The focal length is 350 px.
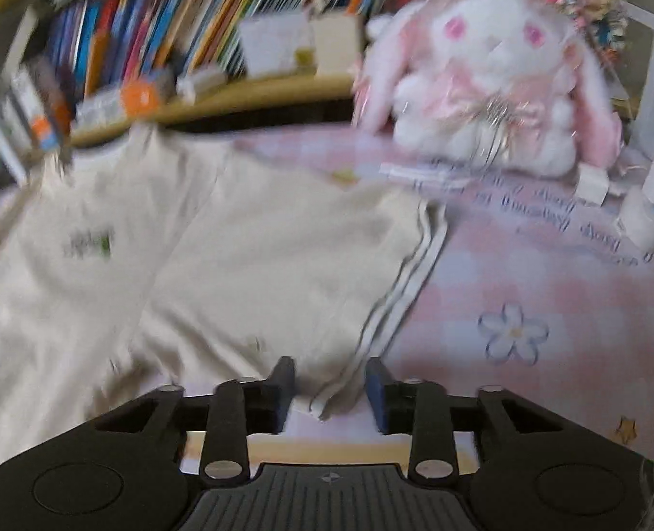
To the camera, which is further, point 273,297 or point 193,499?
point 273,297

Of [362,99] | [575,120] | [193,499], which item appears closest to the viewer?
[193,499]

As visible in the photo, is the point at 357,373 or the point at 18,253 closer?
the point at 357,373

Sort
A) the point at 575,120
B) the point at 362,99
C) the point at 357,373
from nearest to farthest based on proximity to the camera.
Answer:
the point at 357,373, the point at 575,120, the point at 362,99

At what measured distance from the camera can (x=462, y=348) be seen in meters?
0.181

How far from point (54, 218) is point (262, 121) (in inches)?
10.69

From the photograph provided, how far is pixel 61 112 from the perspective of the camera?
1.324 feet

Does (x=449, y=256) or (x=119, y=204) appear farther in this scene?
(x=119, y=204)

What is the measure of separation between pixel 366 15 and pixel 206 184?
24.4 cm

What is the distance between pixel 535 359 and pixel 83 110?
0.577 meters

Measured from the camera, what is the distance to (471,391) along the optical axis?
0.164m

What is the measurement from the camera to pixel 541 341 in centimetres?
17.5

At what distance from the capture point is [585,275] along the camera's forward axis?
0.198 m

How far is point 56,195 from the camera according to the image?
0.364m

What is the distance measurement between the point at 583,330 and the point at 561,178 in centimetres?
14.2

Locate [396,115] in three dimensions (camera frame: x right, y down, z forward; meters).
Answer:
(0.058, -0.126, 0.278)

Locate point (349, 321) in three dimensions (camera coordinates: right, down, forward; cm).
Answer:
(1.3, 3.2, 20.1)

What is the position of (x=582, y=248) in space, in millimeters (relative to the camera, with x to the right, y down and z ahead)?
(184, -14, 212)

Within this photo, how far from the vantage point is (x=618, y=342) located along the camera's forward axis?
0.534ft

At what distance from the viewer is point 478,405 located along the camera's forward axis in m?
0.079

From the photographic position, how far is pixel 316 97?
1.187 feet

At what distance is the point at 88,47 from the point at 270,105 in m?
0.312

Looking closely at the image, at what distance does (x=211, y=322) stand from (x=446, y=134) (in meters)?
0.218
